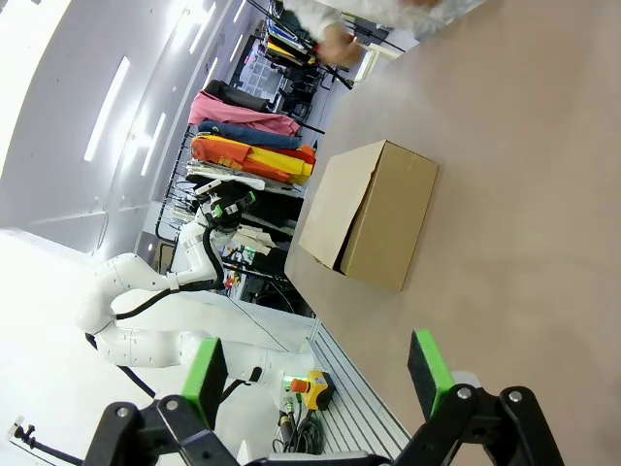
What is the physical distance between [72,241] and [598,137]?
3.973m

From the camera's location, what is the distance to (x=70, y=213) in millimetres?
2883

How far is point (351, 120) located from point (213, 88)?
1515 millimetres

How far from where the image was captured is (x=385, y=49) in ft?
8.193

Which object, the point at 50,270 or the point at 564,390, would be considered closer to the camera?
the point at 564,390

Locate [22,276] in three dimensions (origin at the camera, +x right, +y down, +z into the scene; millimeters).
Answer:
(-1662, 201, 1532)

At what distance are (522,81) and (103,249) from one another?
4.889 m

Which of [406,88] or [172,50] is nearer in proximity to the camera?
[406,88]

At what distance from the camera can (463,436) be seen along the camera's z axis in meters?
0.092

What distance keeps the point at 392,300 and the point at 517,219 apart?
22.5 cm

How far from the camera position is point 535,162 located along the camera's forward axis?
0.932ft

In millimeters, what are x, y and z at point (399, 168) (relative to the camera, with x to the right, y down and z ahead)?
(113, -94, 436)

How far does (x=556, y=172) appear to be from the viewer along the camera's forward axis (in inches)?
10.09

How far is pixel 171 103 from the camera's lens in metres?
5.162

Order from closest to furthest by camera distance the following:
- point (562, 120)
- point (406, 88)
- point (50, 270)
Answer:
point (562, 120) < point (406, 88) < point (50, 270)

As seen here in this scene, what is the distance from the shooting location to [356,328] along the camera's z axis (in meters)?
0.552

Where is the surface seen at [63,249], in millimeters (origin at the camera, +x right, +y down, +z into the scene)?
(-1563, 55, 1837)

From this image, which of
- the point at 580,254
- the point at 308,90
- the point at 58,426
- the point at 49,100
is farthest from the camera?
the point at 308,90

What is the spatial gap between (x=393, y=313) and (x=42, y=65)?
2543 mm

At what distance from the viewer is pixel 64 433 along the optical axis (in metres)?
1.299

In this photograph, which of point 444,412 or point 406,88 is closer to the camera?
point 444,412

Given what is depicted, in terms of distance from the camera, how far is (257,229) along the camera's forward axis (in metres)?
2.179

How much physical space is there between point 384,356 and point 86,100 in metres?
3.209
